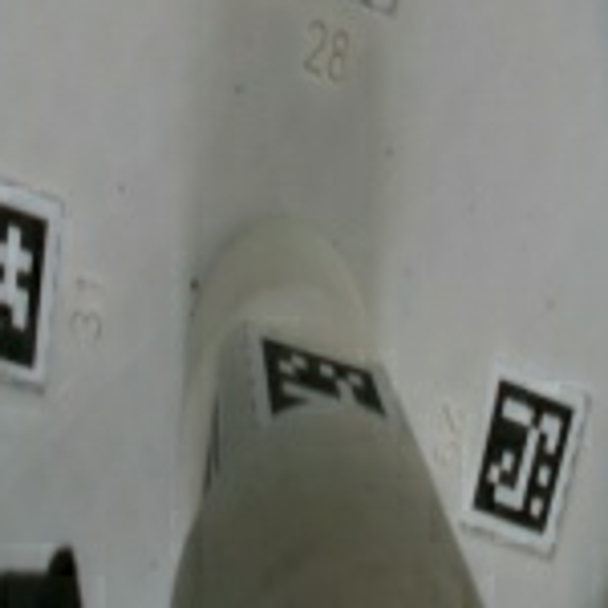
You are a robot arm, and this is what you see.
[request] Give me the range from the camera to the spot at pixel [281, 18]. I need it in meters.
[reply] 0.131m
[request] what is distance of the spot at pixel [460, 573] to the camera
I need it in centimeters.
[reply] 7.4cm
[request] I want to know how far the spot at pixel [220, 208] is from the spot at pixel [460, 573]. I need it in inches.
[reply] 3.1in
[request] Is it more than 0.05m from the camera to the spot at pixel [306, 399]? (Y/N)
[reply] Y
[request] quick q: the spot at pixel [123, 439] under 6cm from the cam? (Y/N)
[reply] N
